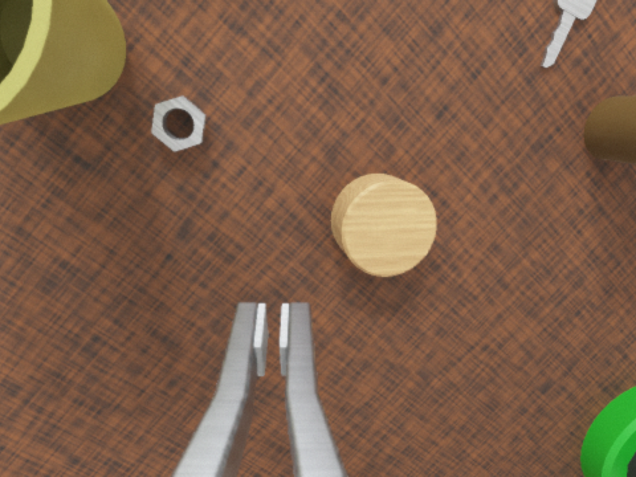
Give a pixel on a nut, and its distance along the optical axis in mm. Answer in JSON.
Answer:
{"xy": [163, 129], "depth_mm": 174}

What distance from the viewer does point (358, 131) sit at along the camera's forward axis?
0.198m

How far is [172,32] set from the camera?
17.3 centimetres

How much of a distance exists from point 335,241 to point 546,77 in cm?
12.8

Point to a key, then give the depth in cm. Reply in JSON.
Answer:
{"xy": [565, 24], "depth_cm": 19.9}

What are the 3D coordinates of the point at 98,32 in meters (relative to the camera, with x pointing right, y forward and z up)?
(-0.061, 0.120, 0.057)

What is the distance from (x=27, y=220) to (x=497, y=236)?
0.221 metres

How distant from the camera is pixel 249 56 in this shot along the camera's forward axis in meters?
0.181

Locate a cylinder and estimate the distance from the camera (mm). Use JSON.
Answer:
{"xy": [383, 224], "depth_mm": 186}

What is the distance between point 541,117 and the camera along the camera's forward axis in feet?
0.695

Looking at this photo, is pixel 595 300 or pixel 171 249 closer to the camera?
pixel 171 249

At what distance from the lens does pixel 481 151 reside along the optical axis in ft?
0.693

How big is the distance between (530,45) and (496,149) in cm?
4.9

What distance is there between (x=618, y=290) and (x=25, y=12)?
317mm

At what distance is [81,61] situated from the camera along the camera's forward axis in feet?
0.363

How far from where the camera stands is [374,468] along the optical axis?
254 millimetres

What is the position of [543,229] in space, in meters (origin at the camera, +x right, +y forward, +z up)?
(0.120, 0.230, 0.005)

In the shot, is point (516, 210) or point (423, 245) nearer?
point (423, 245)

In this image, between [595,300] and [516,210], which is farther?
[595,300]

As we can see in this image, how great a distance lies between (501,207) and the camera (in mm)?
222
